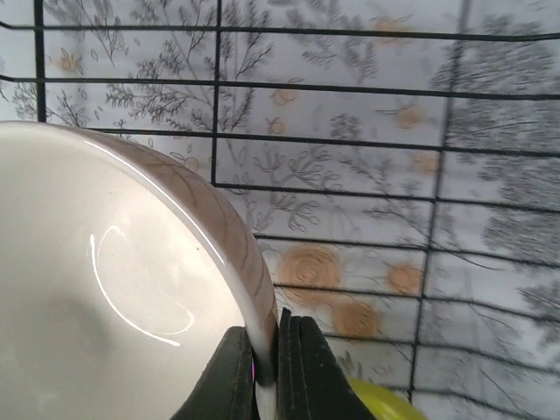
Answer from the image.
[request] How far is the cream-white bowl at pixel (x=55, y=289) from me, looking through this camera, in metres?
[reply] Looks like 0.132 metres.
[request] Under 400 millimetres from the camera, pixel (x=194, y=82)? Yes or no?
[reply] Yes
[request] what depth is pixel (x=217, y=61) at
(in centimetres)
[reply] It's about 21.2 centimetres away.
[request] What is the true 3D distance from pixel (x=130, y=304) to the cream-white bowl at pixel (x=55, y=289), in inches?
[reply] About 1.1 inches, straight-line.
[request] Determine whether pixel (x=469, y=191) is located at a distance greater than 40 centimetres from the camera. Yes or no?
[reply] No
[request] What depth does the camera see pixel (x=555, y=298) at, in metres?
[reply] Estimated at 0.223 metres.
